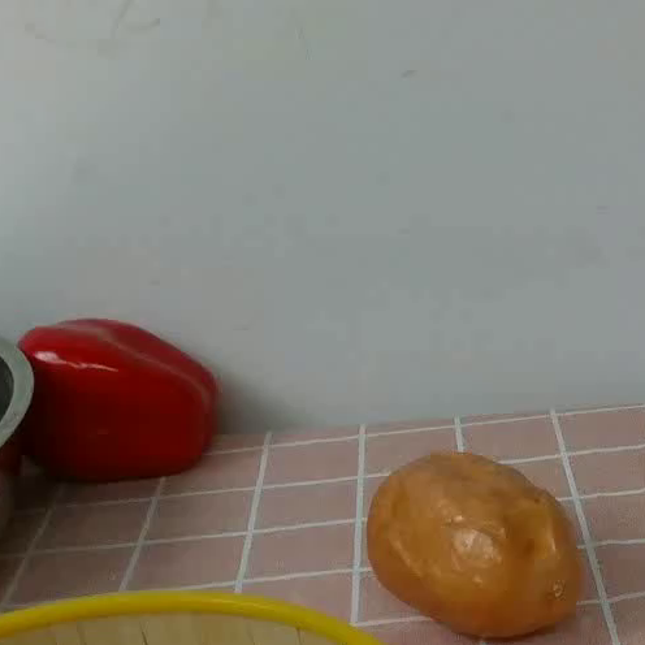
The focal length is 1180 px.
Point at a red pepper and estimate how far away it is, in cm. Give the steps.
Position in the image: (121, 421)
Edges: (116, 321), (123, 478)
Size in pixels = sqrt((123 - 116)^2 + (478 - 321)^2) = 157 px
Actual size ≈ 7.5 cm
Depth = focal length * actual size / size in pixels = 1180 * 7.5 / 157 = 56.4 cm
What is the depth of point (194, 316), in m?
0.585
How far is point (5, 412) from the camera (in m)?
0.461
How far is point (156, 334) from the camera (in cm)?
58.9
